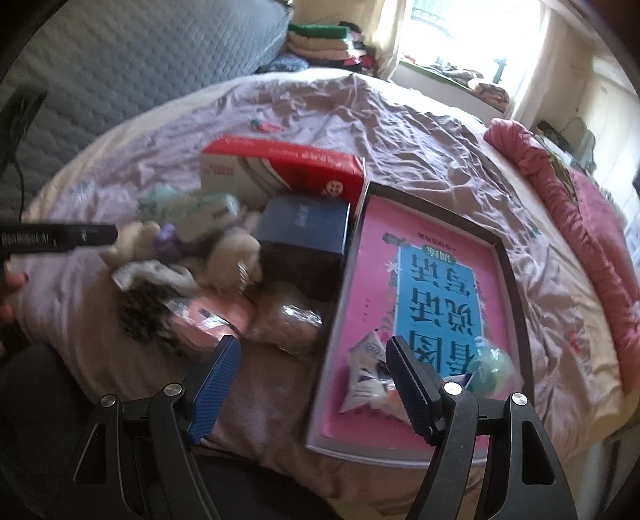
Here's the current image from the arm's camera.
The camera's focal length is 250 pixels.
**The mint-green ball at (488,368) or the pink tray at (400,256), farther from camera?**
the pink tray

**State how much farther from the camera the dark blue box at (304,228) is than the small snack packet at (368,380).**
4.0 centimetres

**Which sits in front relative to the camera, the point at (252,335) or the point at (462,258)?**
the point at (252,335)

